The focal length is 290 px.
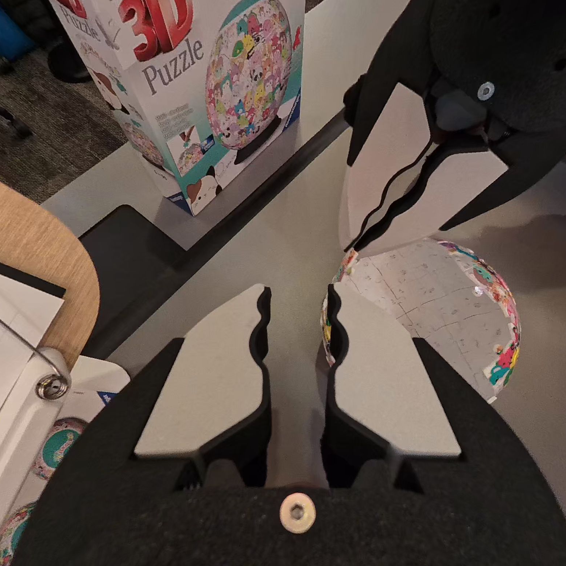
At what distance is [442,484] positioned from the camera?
5.1 cm

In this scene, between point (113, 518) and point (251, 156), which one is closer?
point (113, 518)

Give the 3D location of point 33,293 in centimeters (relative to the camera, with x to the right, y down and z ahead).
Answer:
(-11.4, 0.6, 14.4)

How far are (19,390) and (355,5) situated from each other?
625 mm

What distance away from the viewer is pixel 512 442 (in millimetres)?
57

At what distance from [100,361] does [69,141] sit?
137.6 centimetres

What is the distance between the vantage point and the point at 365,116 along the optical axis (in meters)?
0.14

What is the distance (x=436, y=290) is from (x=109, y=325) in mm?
279

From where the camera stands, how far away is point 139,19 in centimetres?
18.9

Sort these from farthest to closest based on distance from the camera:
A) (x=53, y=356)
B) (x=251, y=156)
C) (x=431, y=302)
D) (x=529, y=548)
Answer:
(x=251, y=156) → (x=431, y=302) → (x=53, y=356) → (x=529, y=548)

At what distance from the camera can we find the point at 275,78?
31.2 cm

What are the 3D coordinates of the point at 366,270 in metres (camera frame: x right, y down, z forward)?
(0.054, -0.007, 0.183)

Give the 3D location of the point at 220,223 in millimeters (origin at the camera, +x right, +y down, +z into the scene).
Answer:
(-64, -62, 327)

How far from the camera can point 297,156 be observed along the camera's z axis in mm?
363

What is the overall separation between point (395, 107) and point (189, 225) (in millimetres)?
242

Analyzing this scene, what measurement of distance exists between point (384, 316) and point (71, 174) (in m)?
1.45

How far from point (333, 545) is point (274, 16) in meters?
0.35

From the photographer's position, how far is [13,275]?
0.14 m

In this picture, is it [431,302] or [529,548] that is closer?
[529,548]

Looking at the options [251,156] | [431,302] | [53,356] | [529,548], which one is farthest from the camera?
[251,156]

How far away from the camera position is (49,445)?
233 mm

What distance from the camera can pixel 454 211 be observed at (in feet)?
0.49
